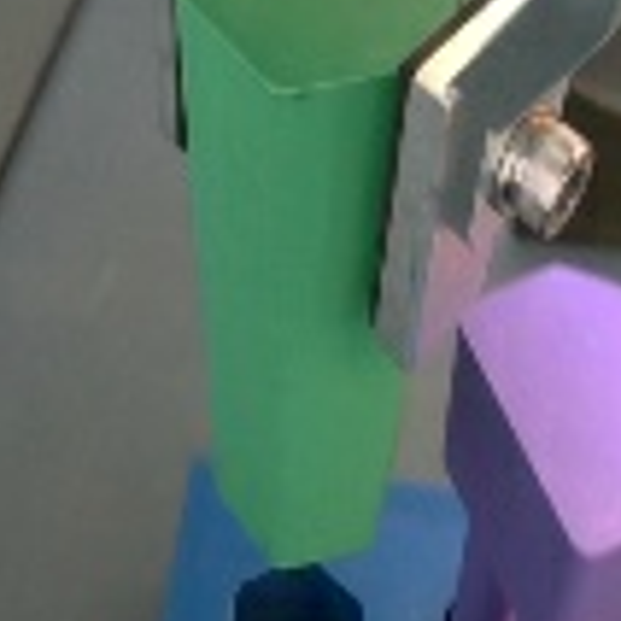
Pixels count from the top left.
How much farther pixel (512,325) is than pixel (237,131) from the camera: 7.1 cm.
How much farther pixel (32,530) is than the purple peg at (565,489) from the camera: 17.0 cm.
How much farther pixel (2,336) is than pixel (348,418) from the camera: 23.1 cm.
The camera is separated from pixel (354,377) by 16.6 cm.
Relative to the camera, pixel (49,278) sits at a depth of 42.2 cm.
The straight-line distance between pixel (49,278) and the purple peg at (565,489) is 29.6 cm.
